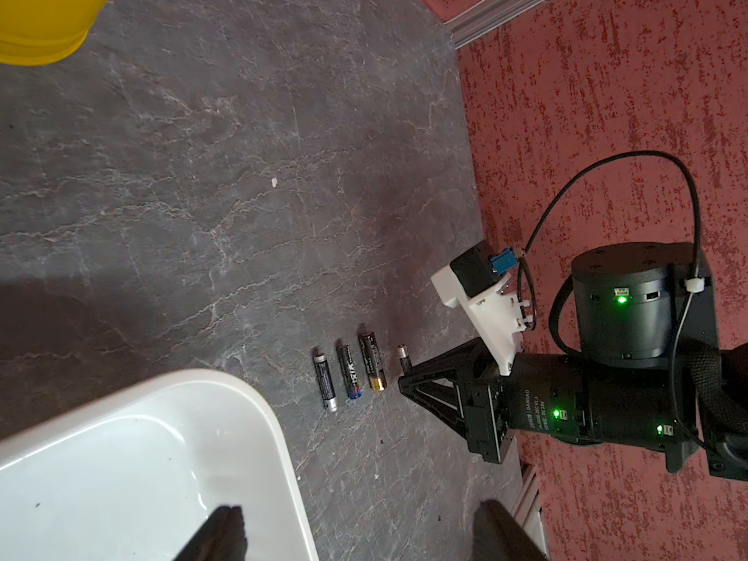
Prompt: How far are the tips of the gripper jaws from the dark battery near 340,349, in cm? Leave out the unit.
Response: 23.5

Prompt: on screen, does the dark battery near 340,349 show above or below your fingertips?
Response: above

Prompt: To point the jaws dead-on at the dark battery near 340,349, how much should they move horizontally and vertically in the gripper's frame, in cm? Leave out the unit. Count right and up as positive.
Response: -1.4, -9.8

